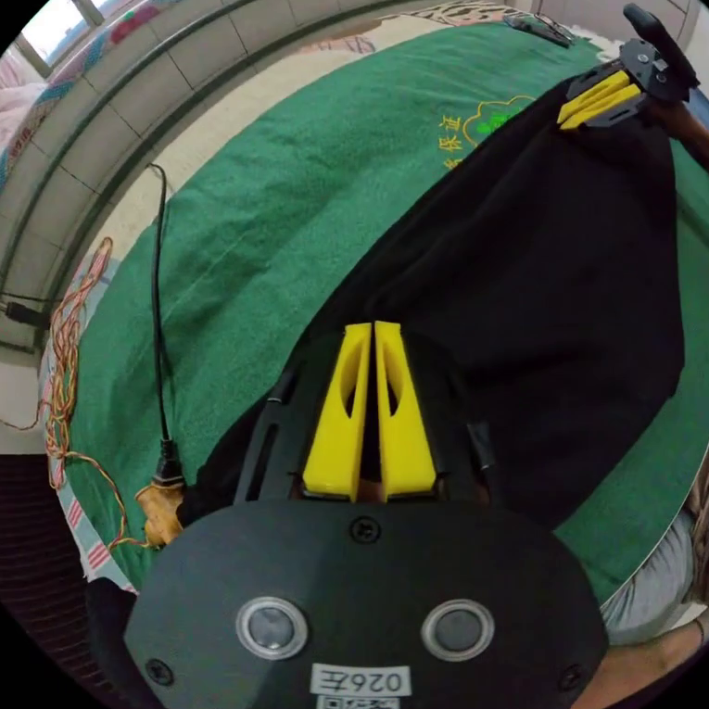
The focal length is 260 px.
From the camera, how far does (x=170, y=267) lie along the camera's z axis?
280 mm

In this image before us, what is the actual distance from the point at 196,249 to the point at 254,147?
168mm

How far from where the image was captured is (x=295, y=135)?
27.2 cm

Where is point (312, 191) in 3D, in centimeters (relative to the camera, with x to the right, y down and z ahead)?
(-5.3, -19.2, 27.0)

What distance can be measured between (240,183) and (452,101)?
32.8 cm

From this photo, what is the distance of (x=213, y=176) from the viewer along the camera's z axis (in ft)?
0.949

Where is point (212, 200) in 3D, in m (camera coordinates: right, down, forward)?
(-0.194, -0.198, 0.281)

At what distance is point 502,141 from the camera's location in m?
0.214

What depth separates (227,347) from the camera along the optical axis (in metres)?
0.276

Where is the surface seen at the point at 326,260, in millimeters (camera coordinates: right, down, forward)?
(-30, -98, 262)

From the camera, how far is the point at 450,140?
245 millimetres

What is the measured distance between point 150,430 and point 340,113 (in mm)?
507

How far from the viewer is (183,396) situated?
28.2 cm

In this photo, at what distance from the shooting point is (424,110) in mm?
251

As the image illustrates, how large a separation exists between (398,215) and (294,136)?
0.649ft

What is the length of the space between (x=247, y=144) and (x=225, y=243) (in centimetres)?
16.9

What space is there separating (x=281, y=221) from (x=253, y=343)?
0.475 feet

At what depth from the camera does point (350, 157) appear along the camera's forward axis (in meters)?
0.264
